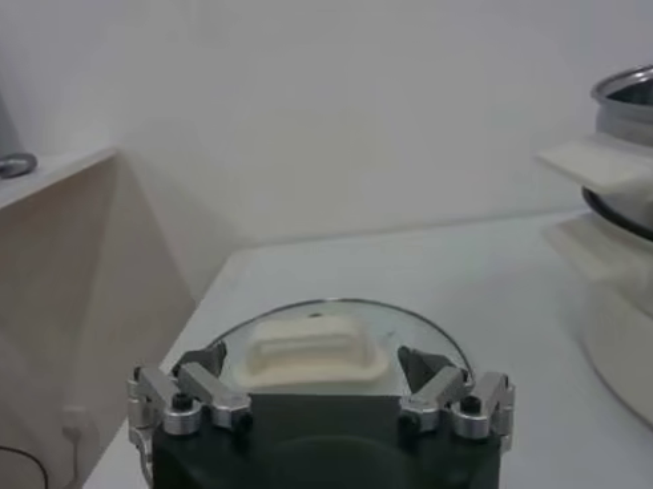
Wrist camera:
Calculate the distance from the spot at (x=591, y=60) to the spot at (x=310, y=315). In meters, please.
0.493m
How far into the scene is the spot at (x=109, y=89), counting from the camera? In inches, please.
25.9in
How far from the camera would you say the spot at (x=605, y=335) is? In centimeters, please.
34.3cm
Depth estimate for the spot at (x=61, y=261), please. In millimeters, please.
791mm
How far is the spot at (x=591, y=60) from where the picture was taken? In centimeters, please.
59.1cm
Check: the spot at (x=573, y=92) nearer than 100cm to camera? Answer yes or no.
yes
